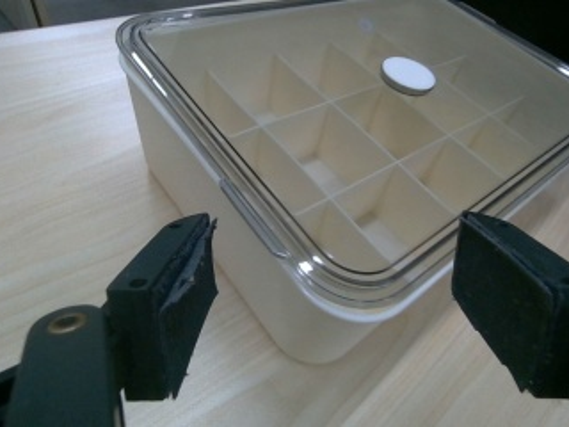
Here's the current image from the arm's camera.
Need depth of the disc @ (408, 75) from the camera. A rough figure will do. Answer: I'd estimate 9 in.
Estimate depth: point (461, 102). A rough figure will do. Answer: Its depth is about 12 in.
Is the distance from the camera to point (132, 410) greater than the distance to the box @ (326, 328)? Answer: Yes
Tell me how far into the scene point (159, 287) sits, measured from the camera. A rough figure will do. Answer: 3 in or so.
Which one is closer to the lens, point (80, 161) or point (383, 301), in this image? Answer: The closer one is point (383, 301).
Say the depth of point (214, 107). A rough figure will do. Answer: I'd say 10 in.
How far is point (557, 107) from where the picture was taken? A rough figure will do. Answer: Its depth is about 12 in.
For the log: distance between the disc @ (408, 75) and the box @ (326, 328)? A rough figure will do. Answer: Roughly 7 in.
